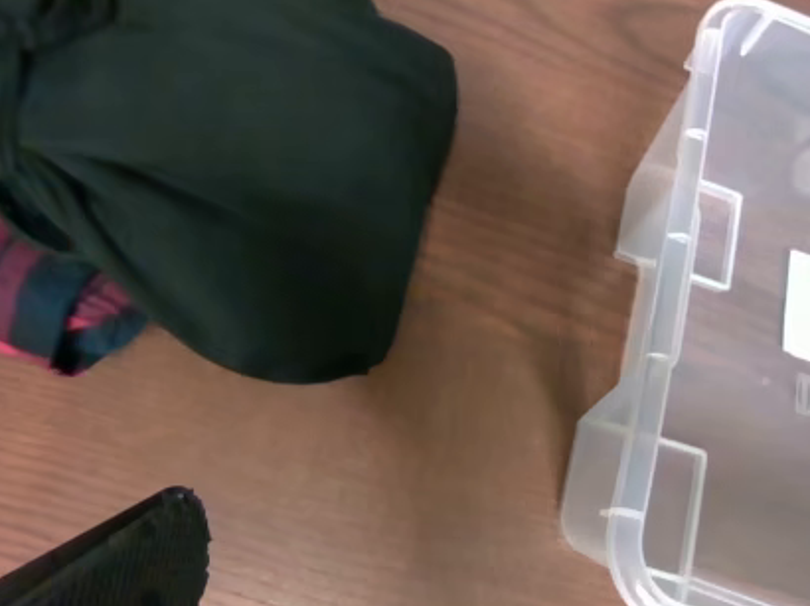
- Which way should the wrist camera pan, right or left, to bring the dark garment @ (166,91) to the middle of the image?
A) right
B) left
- B
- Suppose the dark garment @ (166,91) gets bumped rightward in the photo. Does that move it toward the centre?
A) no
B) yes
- B
